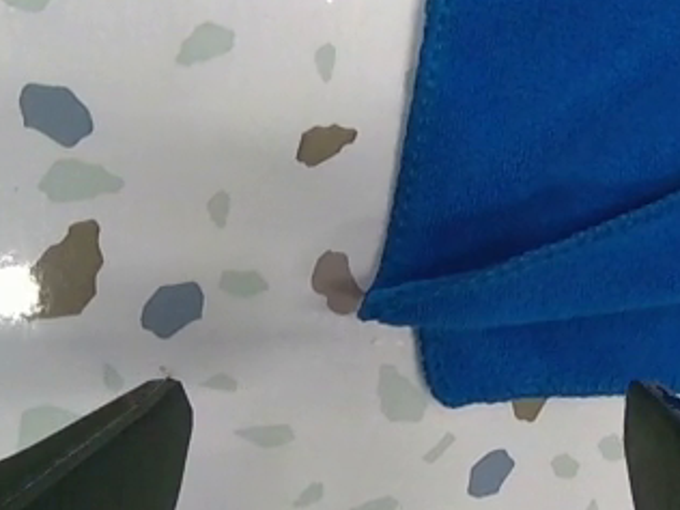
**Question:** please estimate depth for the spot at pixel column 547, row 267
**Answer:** 20.5 centimeters

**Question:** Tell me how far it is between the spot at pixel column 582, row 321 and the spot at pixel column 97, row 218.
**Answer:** 12.5 centimeters

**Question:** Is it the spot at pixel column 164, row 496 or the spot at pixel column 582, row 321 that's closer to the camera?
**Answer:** the spot at pixel column 164, row 496

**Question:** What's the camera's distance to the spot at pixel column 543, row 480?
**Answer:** 24.0 centimeters

